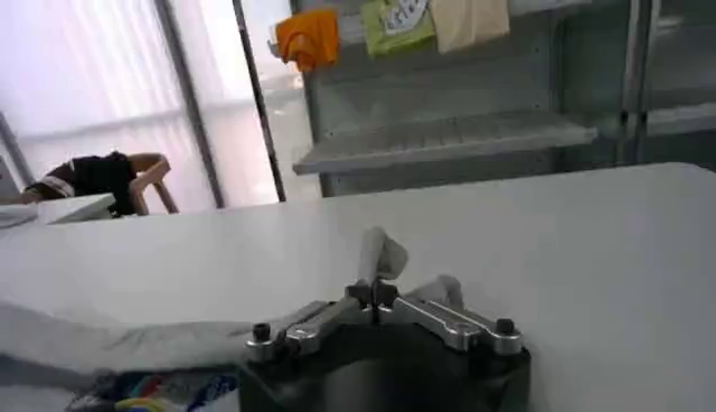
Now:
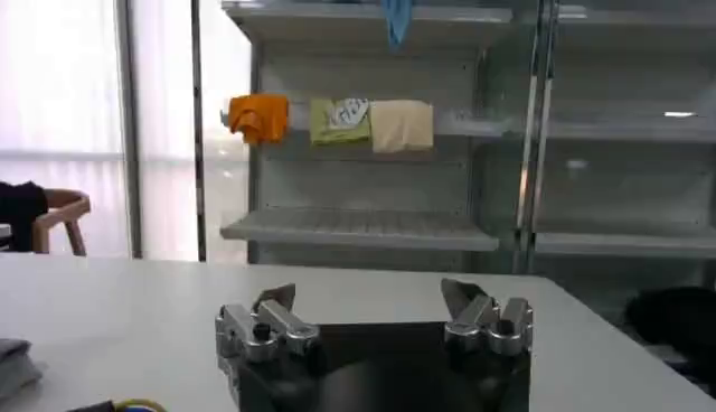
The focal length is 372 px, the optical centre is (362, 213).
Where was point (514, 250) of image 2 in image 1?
[618, 136]
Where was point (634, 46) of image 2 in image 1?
out of view
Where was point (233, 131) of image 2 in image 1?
[285, 61]
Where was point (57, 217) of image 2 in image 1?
[145, 180]
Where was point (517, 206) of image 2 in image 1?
[622, 84]
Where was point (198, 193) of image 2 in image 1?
[265, 133]
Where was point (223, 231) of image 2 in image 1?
[295, 167]
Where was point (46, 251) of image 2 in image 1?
[146, 212]
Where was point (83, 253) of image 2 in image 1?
[175, 210]
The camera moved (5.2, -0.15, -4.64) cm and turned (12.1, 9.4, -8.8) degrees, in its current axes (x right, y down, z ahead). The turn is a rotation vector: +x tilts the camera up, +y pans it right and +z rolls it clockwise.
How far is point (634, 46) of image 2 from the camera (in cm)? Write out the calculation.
In image 1: out of view, so can't triangulate
Estimated depth ≈ 125.1 cm
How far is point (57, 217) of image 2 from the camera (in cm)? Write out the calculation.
In image 1: (145, 180)
Lens distortion: small
Without the rotation = (145, 180) rotated by (-12.1, -9.4, 8.8) degrees = (58, 218)
Parallax in x = 58 − 57 = 1 px, too small to triangulate
Estimated depth ≈ 142.0 cm
